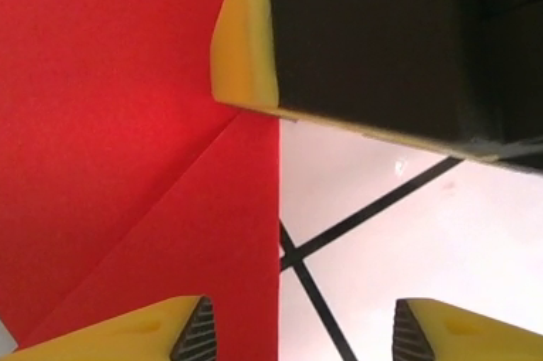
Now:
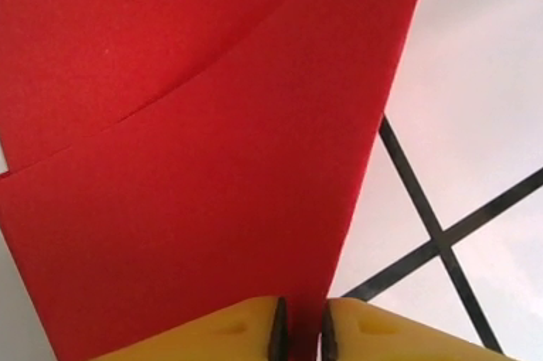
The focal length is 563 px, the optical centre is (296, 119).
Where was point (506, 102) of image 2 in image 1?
[357, 143]
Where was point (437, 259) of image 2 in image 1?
[291, 269]
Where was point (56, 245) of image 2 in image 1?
out of view
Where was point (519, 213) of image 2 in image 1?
[365, 230]
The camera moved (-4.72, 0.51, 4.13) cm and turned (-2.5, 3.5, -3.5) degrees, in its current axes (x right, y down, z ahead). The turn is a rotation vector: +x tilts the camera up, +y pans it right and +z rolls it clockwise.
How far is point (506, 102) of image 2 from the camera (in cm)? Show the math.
Same point in image 1: (357, 143)
Lens distortion: small
Without the rotation = (357, 143) rotated by (2.5, -3.5, 3.5) degrees = (322, 121)
Disparity in x = 322 − 506 = -184 px
Pixels from centre = 322 − 296 = 26 px
Depth = (focal length × move right − pixels from centre × move ahead) ÷ disparity = (563 × (-4.72) − 26 × 4.13) ÷ (-184) = (-2657.36 − 107.38) ÷ (-184) = -2764.74 ÷ (-184) = 15.0 cm
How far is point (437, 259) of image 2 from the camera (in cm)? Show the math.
Same point in image 1: (291, 269)
Lens distortion: small
Without the rotation = (291, 269) rotated by (2.5, -3.5, 3.5) degrees = (248, 242)
Disparity in x = 248 − 437 = -189 px
Pixels from centre = 248 − 296 = -48 px
Depth = (focal length × move right − pixels from centre × move ahead) ÷ disparity = (563 × (-4.72) − (-48) × 4.13) ÷ (-189) = (-2657.36 − (-198.24)) ÷ (-189) = -2459.12 ÷ (-189) = 13.0 cm
